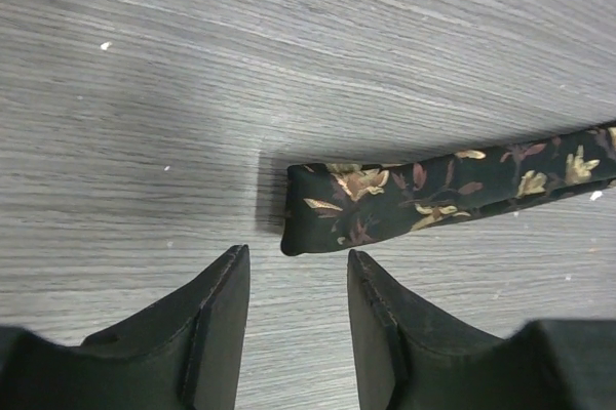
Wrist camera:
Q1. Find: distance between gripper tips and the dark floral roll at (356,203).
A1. The fingertips are 4.7 centimetres from the dark floral roll at (356,203).

